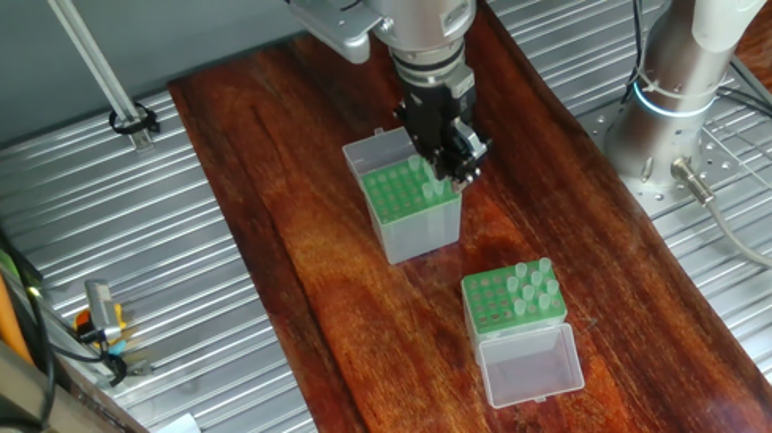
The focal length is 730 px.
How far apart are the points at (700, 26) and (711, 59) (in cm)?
7.3
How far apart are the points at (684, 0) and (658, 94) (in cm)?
16.4
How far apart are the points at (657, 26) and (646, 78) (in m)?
0.08
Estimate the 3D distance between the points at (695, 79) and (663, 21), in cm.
9.3
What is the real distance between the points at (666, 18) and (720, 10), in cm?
9.5
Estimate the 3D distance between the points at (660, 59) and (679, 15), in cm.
7.9
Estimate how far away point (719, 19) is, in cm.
90.7
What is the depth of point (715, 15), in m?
0.90
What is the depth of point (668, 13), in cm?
96.5
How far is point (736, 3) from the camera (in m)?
0.89
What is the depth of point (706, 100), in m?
1.07
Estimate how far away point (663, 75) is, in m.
1.02
